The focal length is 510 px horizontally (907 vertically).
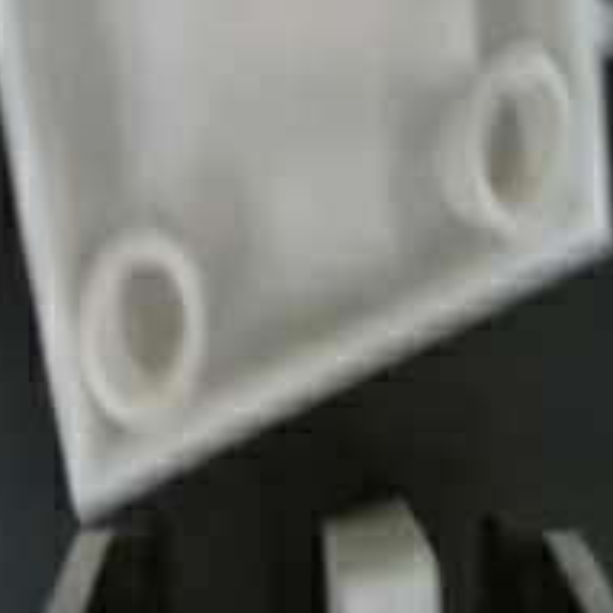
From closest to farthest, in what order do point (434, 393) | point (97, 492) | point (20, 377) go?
point (97, 492) → point (20, 377) → point (434, 393)

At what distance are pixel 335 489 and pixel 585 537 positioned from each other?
102mm

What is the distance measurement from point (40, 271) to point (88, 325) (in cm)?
1.5

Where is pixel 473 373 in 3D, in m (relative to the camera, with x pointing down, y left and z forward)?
(0.014, -0.062, 0.192)

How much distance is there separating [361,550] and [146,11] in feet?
0.396

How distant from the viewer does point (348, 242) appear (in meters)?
0.178

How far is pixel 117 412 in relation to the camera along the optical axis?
141 mm

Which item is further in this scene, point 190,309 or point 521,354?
point 521,354

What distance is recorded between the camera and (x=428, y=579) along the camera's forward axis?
0.162 meters

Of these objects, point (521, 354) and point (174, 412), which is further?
point (521, 354)

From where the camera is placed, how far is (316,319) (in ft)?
0.586

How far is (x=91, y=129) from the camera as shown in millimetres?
161

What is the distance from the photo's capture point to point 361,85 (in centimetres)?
17.4

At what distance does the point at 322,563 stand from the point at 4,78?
0.134m

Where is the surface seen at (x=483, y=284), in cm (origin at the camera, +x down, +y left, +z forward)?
(-0.4, -5.4, 15.8)

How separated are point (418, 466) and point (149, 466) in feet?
0.324

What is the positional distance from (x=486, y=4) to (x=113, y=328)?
13.9 cm

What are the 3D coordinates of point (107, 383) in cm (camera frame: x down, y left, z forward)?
(1.2, 5.6, 14.1)

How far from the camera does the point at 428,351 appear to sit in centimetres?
18.8

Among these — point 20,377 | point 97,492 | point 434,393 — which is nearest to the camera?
point 97,492

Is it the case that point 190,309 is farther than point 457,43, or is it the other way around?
point 457,43

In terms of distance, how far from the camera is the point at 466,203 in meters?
0.166

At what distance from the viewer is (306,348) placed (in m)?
0.176
